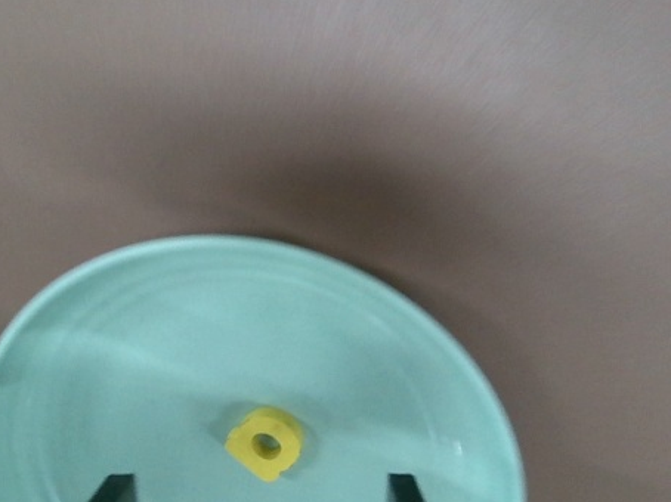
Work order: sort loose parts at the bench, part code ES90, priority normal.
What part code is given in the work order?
The part code is ES90.
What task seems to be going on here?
A gripper seems to be either picking up a small object from a plate or placing it there.
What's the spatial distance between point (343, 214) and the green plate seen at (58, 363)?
11.3 centimetres
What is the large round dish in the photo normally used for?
It is normally used for holding or serving food.
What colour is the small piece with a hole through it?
The small piece with a hole is yellow.
